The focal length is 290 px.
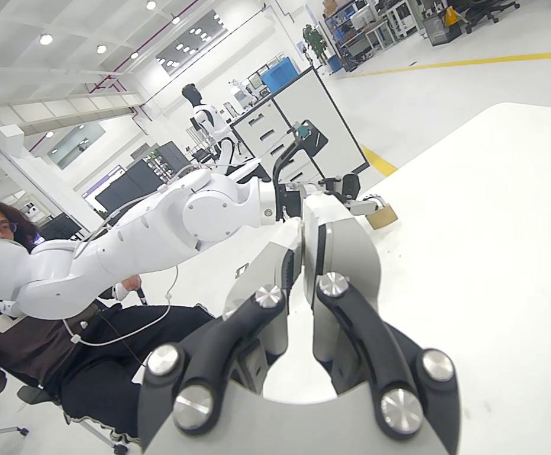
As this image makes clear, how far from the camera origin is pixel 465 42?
3125mm

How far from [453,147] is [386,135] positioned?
2.310 m

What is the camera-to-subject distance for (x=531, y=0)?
278.7cm

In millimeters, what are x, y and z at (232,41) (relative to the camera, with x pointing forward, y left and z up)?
(5657, 890, 3894)

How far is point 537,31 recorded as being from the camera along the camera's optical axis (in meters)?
2.172

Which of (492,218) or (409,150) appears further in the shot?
(409,150)

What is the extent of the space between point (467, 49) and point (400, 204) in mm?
3670

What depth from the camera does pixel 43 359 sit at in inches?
42.91

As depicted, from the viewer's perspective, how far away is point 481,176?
0.404m

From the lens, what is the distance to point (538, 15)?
240.5 cm

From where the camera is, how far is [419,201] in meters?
0.458

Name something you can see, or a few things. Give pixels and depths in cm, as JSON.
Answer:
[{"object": "padlock", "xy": [382, 215], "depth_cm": 46.3}]

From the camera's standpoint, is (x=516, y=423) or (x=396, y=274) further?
(x=396, y=274)

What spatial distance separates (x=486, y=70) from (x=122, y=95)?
21.291ft

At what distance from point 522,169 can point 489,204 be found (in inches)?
2.87

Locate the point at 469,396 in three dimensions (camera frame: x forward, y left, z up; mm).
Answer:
(229, -163, -142)

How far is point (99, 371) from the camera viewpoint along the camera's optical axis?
112.3cm

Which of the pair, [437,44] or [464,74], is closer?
[464,74]
